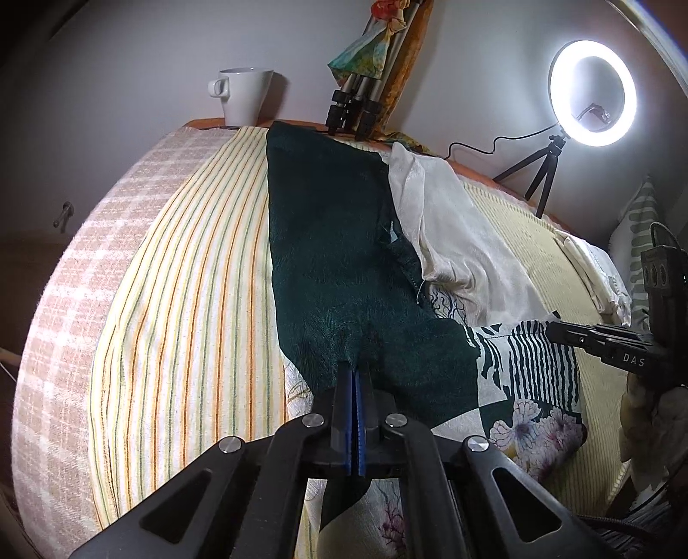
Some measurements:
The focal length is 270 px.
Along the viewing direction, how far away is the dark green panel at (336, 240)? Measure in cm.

20.5 centimetres

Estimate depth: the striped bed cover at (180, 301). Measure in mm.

147 millimetres

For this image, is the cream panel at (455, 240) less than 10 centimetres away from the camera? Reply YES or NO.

NO

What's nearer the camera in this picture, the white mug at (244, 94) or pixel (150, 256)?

pixel (150, 256)

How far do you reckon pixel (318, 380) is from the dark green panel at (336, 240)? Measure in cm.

11.3 centimetres

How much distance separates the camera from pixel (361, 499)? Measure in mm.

103 millimetres

